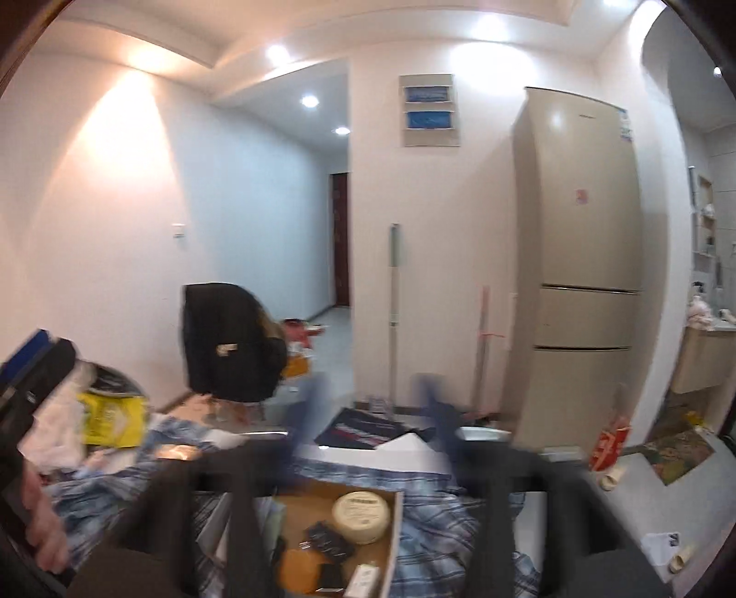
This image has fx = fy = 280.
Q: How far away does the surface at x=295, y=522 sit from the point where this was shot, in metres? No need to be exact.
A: I'd estimate 0.31 m.
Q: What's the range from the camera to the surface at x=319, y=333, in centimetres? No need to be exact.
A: Roughly 341 cm from the viewpoint.
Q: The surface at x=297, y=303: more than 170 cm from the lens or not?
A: Yes.
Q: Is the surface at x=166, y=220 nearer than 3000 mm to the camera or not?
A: Yes.
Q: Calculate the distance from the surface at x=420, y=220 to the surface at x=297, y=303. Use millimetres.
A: Somewhere around 2427 mm.
